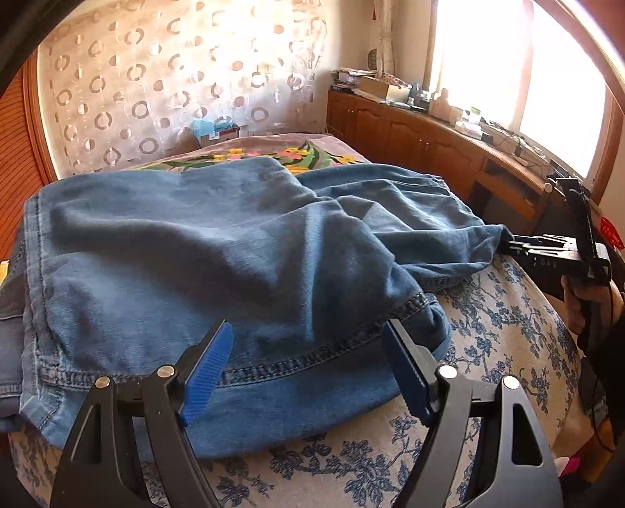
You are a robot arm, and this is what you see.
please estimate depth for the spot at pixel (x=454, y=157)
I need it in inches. approx. 42.5 inches
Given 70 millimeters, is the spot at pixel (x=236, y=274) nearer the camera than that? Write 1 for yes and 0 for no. 0
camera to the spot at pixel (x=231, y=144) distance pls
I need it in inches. approx. 44.9 inches
